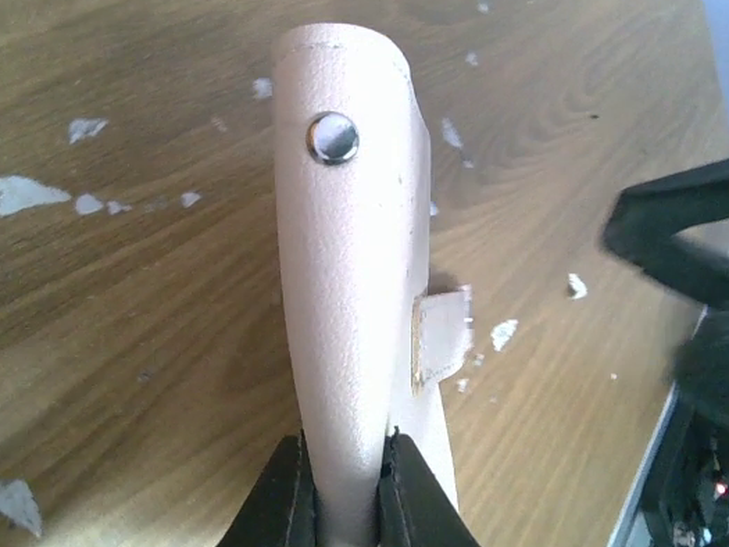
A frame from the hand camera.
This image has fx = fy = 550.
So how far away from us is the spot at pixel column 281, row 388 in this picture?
About 14.3 cm.

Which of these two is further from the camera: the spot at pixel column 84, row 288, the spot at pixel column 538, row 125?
The spot at pixel column 538, row 125.

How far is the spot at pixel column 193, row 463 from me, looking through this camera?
About 12.5 cm.

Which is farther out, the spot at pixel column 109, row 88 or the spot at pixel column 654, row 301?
The spot at pixel column 654, row 301.

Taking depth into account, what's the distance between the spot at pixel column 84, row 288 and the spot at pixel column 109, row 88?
About 4.4 cm.

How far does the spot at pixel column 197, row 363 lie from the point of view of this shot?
About 12.7 cm.

